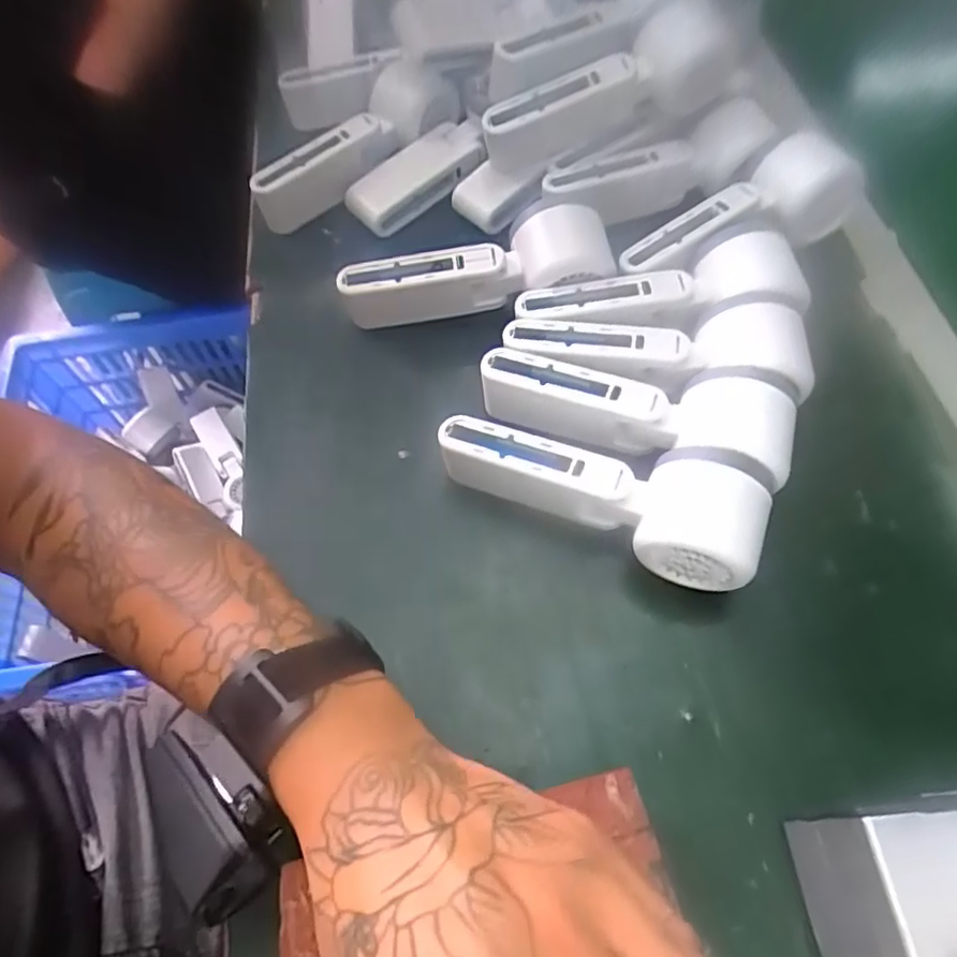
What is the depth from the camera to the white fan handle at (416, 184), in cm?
45.9
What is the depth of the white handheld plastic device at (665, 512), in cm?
33.2
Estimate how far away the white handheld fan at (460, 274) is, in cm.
40.1
